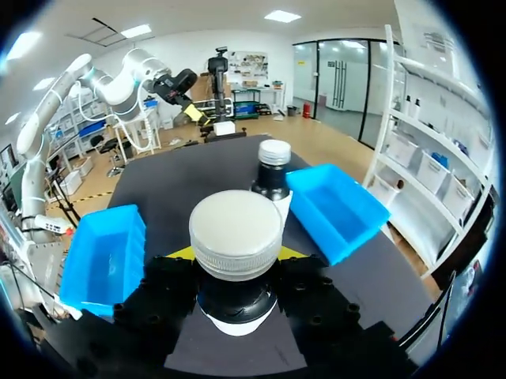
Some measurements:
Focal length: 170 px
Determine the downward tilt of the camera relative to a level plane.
38 degrees
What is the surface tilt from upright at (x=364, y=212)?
6 degrees
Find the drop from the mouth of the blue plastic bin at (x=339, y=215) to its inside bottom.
6.5 cm
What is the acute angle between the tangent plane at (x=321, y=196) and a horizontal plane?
3 degrees
